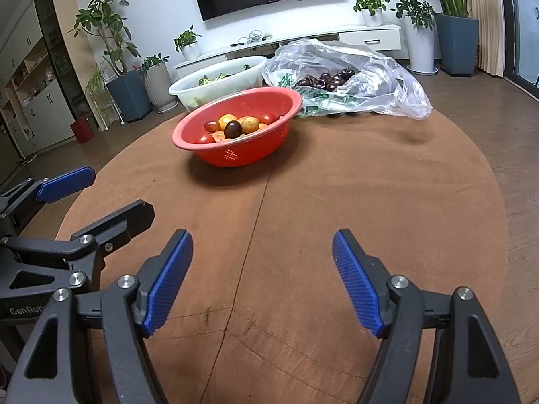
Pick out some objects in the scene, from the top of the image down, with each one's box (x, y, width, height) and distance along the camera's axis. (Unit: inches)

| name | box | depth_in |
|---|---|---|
| white planter | [361, 9, 22, 18] | 62.8 |
| white planter | [403, 17, 34, 58] | 61.0 |
| potted plant | [174, 25, 28, 36] | 78.4 |
| clear plastic bag | [263, 39, 169, 80] | 13.7 |
| white planter | [181, 41, 19, 20] | 82.3 |
| potted plant | [139, 53, 39, 60] | 84.3 |
| white plastic bowl | [169, 56, 98, 56] | 17.8 |
| blue planter | [106, 70, 46, 52] | 88.6 |
| red plastic basket | [172, 87, 129, 80] | 14.7 |
| dark purple fruit | [224, 120, 19, 19] | 13.7 |
| red tomato | [204, 121, 17, 12] | 15.3 |

